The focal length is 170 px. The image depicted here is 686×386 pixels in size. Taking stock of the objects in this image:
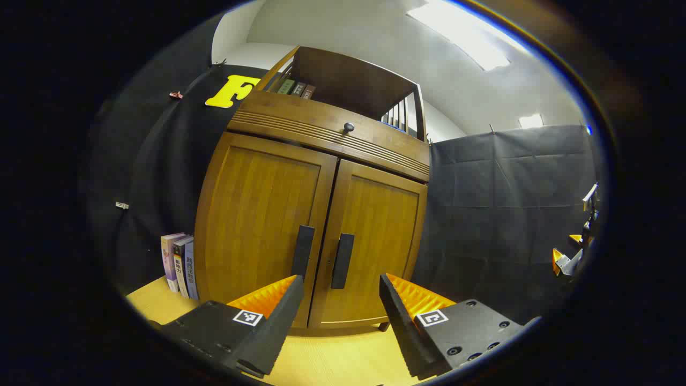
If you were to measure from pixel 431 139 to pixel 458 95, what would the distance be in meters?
1.199

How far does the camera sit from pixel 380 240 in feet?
1.367

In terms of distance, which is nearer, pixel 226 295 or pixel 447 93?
pixel 226 295

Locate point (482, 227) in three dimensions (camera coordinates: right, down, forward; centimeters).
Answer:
(76.4, 20.0, 67.3)

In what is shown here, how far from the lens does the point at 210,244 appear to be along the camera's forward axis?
0.272 metres

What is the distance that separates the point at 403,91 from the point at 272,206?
822 mm

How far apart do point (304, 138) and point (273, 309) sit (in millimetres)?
359

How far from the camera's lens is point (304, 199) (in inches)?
13.95

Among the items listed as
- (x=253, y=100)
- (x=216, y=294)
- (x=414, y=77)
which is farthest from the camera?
(x=414, y=77)

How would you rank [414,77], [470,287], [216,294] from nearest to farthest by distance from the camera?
[216,294] < [470,287] < [414,77]

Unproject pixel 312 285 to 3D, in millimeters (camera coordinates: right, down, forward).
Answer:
(-65, 244, 351)

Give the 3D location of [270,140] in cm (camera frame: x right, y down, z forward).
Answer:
(-15.0, -13.4, 33.3)

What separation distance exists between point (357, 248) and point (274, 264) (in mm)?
198

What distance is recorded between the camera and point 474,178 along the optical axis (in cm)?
84.9

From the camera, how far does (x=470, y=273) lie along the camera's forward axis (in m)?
0.583

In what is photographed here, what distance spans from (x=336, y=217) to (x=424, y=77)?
216.6cm

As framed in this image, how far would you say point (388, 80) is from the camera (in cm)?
61.5

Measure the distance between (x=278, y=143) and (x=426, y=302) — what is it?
380mm

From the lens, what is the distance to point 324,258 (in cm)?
36.5

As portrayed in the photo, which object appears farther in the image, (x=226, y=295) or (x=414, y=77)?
(x=414, y=77)

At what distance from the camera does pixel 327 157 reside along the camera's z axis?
373 millimetres

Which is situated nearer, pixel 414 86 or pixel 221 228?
pixel 221 228

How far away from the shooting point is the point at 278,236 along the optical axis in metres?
0.331
